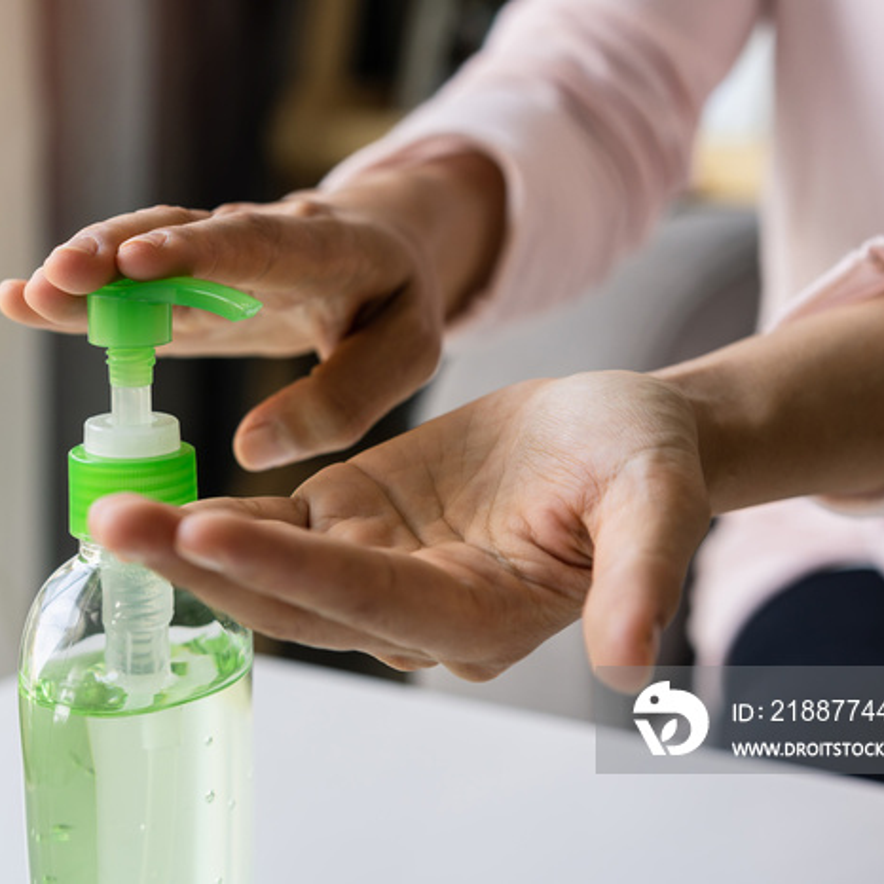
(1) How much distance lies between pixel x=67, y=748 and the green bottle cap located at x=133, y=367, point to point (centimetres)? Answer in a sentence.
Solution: The estimated distance from the green bottle cap located at x=133, y=367 to pixel x=67, y=748 is 10.9 cm.
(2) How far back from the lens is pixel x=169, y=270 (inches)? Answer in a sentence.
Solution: From the lens, pixel x=169, y=270 is about 19.6 in away.
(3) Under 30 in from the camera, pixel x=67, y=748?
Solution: yes
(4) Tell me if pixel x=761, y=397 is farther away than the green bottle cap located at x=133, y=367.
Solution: yes
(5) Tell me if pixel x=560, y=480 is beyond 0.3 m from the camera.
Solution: yes
